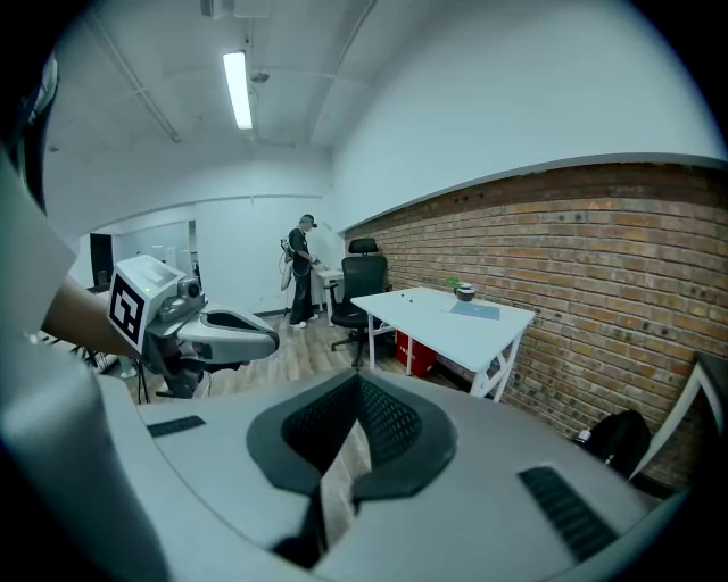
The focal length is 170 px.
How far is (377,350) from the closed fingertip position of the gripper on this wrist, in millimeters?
1761

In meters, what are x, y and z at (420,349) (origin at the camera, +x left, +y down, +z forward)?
(-0.471, 0.504, 1.279)

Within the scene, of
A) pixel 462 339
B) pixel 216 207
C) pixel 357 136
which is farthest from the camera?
pixel 216 207

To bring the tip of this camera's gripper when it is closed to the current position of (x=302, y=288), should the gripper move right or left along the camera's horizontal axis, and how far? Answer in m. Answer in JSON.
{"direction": "left", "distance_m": 0.823}

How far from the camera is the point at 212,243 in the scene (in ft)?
7.44

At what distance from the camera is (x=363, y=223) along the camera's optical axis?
2.29 metres

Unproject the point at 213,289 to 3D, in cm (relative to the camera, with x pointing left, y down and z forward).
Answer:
(248.0, 5.2, 237.0)

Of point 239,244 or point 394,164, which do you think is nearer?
point 394,164

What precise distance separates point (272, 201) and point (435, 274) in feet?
9.26

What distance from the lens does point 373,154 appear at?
64.40 inches

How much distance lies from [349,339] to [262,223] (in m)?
2.38

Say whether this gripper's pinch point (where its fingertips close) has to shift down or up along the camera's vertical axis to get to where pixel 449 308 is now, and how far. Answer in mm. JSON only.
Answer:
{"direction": "down", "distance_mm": 57}

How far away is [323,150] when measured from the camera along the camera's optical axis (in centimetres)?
277.2

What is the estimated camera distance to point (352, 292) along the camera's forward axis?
77.33 inches

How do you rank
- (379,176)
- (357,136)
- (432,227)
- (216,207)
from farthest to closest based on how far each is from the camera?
(216,207) > (357,136) > (379,176) > (432,227)

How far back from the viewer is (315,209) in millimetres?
2932

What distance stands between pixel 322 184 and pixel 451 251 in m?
2.76

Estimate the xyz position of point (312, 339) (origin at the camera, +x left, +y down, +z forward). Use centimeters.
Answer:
(61.1, 66.8, 206.3)

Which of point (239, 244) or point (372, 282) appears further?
point (239, 244)

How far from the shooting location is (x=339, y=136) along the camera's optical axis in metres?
2.39

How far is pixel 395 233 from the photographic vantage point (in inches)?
68.71

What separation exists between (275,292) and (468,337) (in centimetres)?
299.7

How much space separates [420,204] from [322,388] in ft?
5.20

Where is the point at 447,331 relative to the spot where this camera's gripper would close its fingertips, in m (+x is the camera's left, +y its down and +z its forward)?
(-0.309, 0.105, 0.445)

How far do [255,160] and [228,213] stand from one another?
103.8 cm

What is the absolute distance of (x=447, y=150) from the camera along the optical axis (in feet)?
2.87

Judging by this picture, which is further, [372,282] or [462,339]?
[372,282]
